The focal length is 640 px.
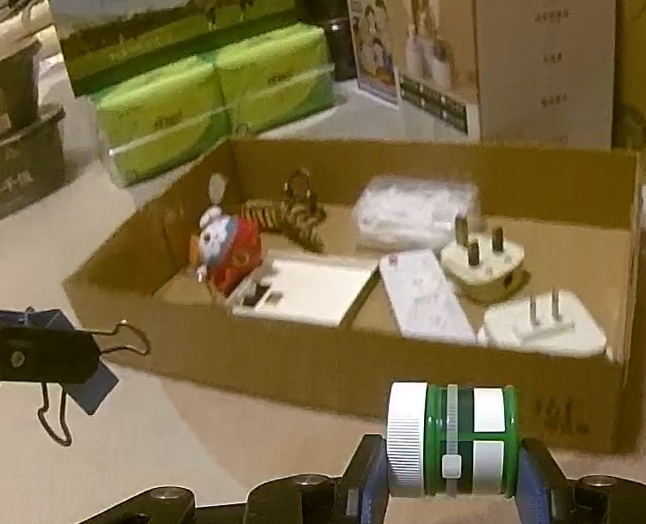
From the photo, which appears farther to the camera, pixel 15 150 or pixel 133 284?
pixel 15 150

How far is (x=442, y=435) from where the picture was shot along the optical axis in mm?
123

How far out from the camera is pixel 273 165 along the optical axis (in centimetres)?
53.8

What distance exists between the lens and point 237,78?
664mm

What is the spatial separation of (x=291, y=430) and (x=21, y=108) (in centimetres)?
52.9

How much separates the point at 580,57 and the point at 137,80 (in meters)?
0.449

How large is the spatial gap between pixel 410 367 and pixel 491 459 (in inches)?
7.06

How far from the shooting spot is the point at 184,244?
49.9 cm

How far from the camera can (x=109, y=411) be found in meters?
0.384

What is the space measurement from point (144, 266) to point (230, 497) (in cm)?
20.6

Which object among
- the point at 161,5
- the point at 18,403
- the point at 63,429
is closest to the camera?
the point at 63,429

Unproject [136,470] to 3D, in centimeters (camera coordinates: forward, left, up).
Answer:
(34.0, 10.9, -11.4)

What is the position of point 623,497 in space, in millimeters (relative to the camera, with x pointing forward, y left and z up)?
(82, -43, -35)

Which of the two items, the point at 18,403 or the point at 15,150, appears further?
the point at 15,150

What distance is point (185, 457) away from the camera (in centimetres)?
34.3

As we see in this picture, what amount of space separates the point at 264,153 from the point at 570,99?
25.1cm

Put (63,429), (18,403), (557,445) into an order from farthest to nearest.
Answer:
(18,403) > (63,429) > (557,445)

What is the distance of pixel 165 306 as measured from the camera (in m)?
0.351

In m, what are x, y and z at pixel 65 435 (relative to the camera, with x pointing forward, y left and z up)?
(0.373, 0.166, -0.104)

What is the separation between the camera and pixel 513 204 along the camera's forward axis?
462mm

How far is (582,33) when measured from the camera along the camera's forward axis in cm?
43.1

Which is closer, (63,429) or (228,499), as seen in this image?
(228,499)

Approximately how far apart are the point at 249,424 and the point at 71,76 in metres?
0.473
